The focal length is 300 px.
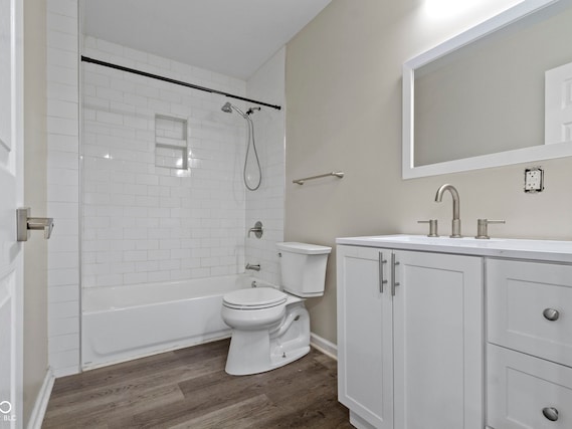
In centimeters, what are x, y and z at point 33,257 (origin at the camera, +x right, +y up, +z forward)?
(-116, -20, 138)

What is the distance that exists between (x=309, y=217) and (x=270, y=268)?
0.77 metres

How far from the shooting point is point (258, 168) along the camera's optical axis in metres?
3.12

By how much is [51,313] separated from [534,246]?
2465 millimetres

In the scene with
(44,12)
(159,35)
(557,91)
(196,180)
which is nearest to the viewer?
(557,91)

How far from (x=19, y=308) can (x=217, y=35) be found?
102 inches

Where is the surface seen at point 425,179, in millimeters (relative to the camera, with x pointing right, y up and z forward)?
(745, 187, 1564)

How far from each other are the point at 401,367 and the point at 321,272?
104cm

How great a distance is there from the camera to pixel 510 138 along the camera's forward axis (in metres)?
1.27

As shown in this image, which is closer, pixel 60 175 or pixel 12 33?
pixel 12 33

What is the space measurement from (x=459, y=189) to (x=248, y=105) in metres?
2.45

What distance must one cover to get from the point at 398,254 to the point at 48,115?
7.19 feet

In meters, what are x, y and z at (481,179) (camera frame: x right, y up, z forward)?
(0.89, 0.16, 1.34)

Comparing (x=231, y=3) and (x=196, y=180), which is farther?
(x=196, y=180)

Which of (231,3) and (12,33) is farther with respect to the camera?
(231,3)

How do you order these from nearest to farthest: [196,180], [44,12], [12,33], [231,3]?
[12,33] → [44,12] → [231,3] → [196,180]

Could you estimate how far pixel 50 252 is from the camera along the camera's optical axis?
6.06ft

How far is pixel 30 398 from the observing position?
136 centimetres

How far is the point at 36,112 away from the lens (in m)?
1.53

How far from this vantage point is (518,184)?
1.23m

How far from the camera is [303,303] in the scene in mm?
2232

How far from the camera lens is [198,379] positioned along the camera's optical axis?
72.8 inches

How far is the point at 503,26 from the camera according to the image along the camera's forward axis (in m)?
1.27
